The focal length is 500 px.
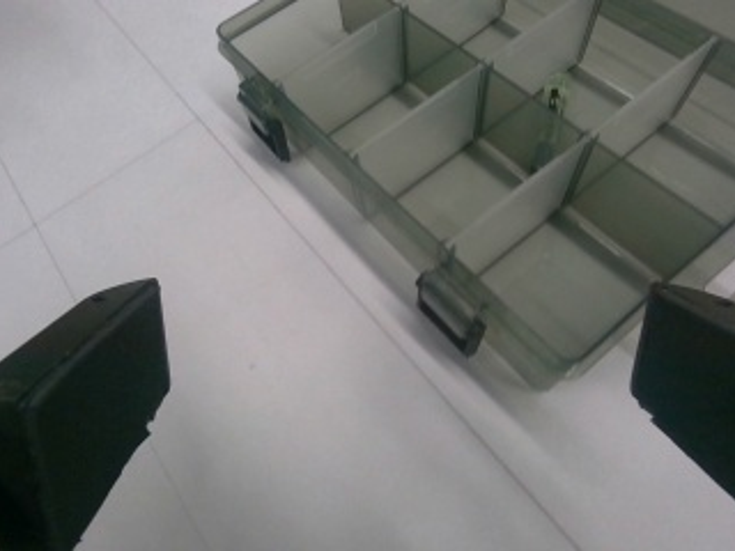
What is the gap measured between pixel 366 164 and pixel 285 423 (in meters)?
0.097

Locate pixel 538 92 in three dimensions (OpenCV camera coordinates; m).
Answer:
(0.077, -0.082, 0.225)

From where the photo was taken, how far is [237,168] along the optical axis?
0.753ft

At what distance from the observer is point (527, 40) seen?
0.191 metres

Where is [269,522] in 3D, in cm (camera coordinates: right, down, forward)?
(-3.2, 8.1, 16.3)

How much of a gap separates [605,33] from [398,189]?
0.129 m

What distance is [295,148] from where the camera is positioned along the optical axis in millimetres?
224

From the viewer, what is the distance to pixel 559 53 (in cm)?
21.3

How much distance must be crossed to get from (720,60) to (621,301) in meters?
0.094

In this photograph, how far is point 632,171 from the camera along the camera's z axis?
6.20 inches

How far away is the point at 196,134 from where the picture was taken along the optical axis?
0.242m

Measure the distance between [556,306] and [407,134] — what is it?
83 mm

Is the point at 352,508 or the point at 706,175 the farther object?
the point at 706,175

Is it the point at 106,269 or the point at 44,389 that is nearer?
the point at 44,389

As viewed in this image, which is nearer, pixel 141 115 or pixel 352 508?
pixel 352 508

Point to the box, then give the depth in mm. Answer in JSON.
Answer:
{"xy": [511, 173], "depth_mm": 209}

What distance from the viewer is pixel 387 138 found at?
17.7 centimetres

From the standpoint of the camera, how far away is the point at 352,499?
0.164 m
